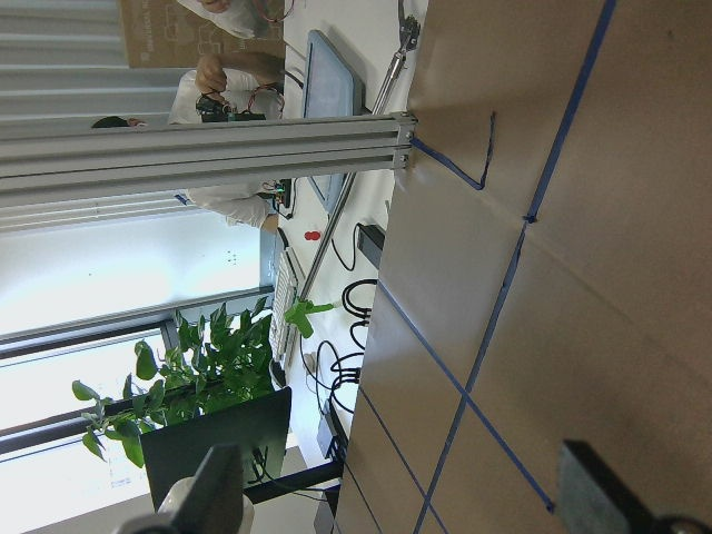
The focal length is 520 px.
1. which is deeper the spot at x=356, y=248 or the spot at x=659, y=502
Tell me briefly.
The spot at x=356, y=248.
2. Please identify which of the spot at x=669, y=166 and the spot at x=340, y=251 is nearest the camera. Tell me briefly.
The nearer one is the spot at x=669, y=166.
3. checking depth order, the spot at x=210, y=203 or the spot at x=377, y=433 nearer the camera? Tell me briefly.
The spot at x=377, y=433.
